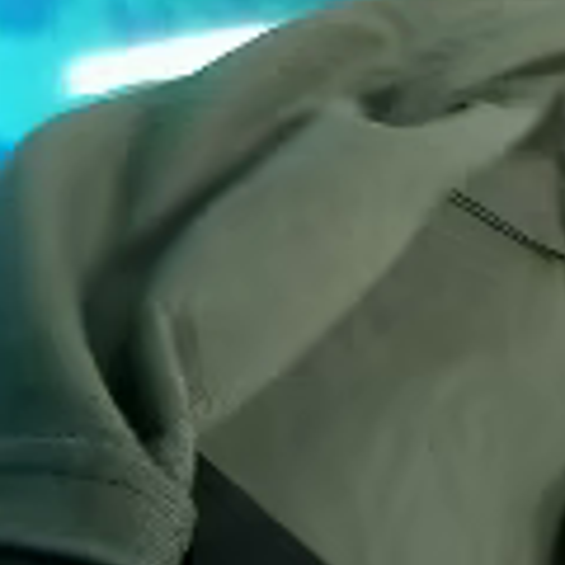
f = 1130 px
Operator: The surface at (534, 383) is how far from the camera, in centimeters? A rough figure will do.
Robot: 56 centimeters
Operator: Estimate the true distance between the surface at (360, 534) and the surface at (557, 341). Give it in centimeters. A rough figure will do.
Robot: 22 centimeters
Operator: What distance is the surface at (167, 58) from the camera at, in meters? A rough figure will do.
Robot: 0.40 meters
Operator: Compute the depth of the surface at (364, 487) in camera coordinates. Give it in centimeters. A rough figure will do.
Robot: 43 centimeters
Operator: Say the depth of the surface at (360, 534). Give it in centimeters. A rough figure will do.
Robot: 42 centimeters
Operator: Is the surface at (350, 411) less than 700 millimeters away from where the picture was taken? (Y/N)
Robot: Y
